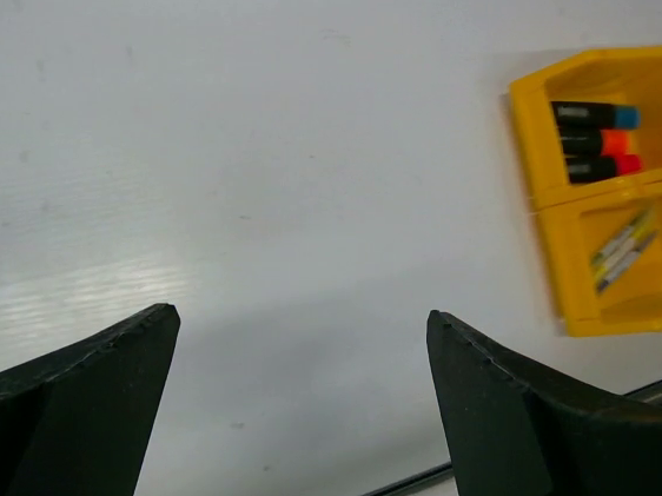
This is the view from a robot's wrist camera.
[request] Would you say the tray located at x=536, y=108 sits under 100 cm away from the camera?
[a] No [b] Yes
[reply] b
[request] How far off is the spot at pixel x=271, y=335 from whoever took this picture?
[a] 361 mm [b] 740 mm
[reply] a
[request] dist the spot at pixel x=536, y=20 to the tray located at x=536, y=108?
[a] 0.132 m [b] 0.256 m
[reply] a
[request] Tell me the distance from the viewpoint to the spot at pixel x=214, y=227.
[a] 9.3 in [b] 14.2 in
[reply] b
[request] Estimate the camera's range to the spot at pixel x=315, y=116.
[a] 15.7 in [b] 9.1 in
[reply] a
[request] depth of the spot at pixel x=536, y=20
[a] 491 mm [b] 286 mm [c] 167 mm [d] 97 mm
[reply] a
